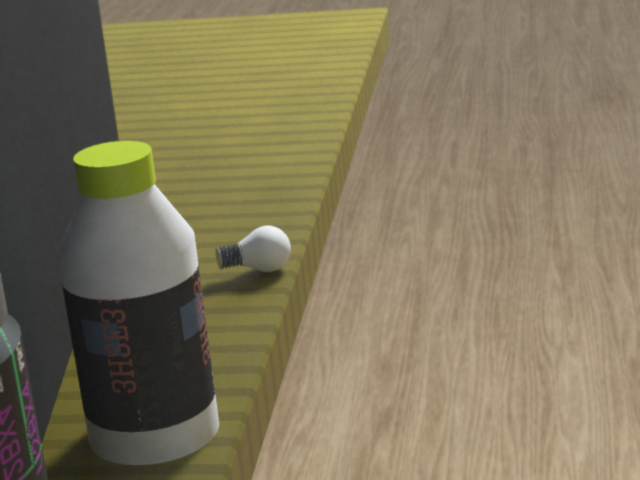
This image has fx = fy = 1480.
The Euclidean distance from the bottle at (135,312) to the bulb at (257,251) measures 0.188 meters.
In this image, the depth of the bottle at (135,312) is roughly 0.567 meters.
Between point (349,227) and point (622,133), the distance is 0.755 meters.
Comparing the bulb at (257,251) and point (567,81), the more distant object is point (567,81).
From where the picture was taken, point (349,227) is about 2.923 meters away.
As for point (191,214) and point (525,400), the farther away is point (525,400).
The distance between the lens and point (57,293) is 0.673 meters.
